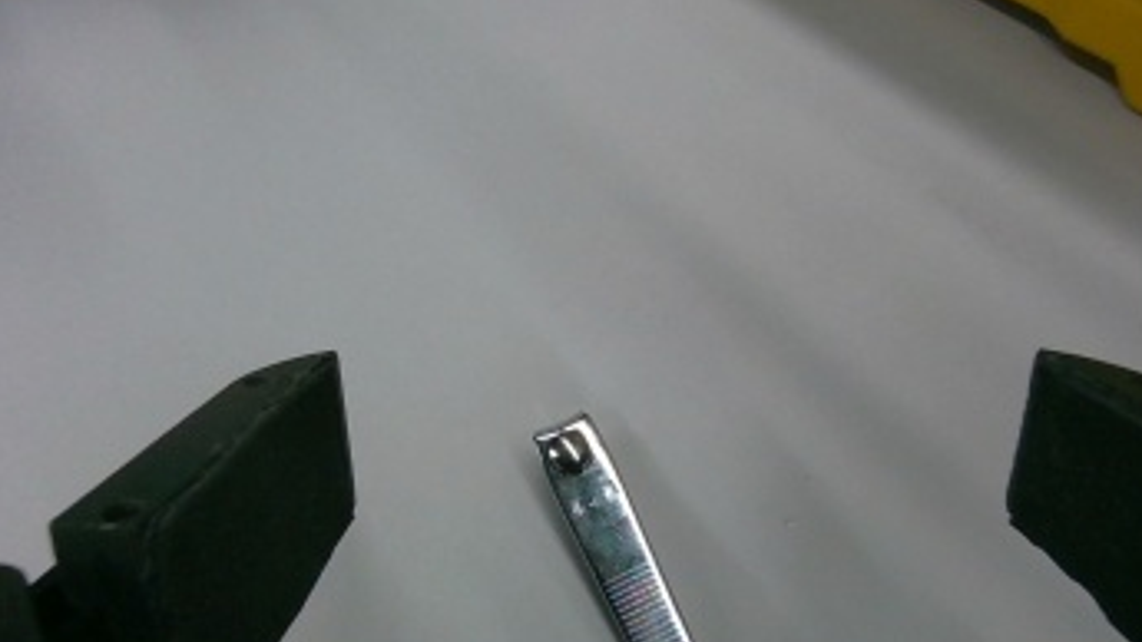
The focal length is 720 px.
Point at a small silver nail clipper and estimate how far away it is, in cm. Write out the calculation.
Pixel: (627, 590)
Edges: (601, 594), (655, 570)
Size in pixels = sqrt((655 - 601)^2 + (594 - 570)^2) = 59 px
Actual size: about 1.0 cm
Depth = focal length * actual size / size in pixels = 720 * 1.0 / 59 = 12.2 cm
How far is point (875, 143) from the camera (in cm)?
18.4
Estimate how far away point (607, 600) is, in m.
0.12
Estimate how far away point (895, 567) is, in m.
0.13
